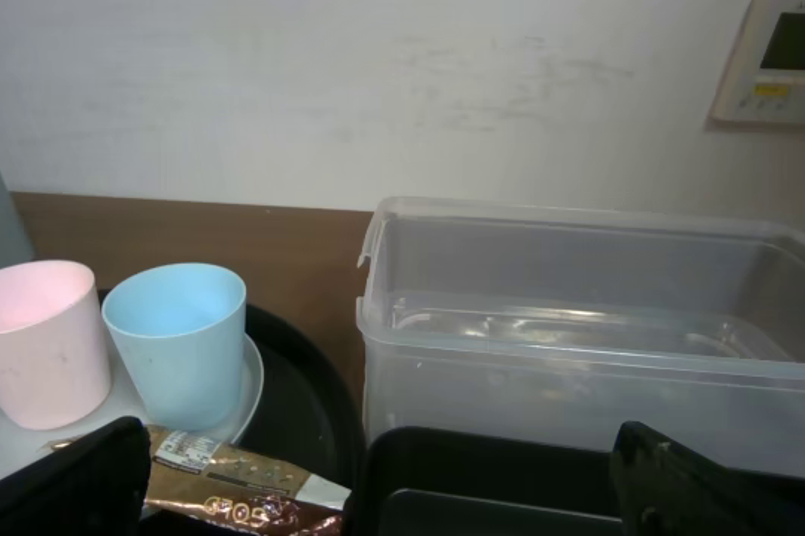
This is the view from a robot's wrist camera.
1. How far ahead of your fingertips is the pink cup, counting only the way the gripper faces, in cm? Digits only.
13.4
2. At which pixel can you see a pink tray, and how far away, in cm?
not found
